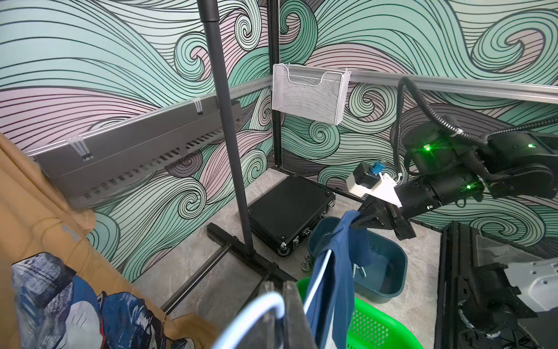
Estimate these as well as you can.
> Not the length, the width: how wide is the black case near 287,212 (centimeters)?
around 20.2 cm
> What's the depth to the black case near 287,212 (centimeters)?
around 65.2 cm
